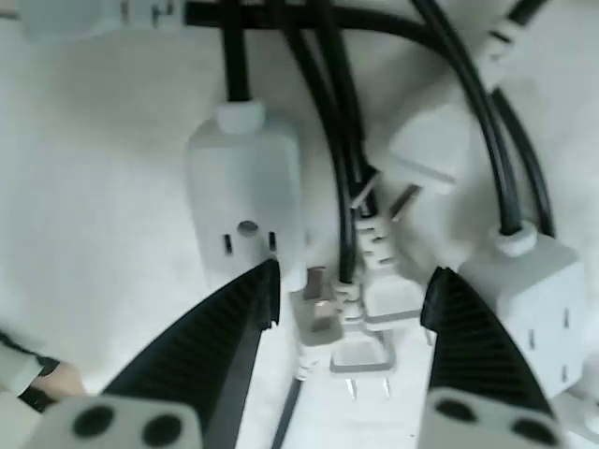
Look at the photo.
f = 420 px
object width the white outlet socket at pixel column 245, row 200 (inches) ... 1.2
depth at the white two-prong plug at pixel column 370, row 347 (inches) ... 5.6
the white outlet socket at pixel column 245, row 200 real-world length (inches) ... 1.8
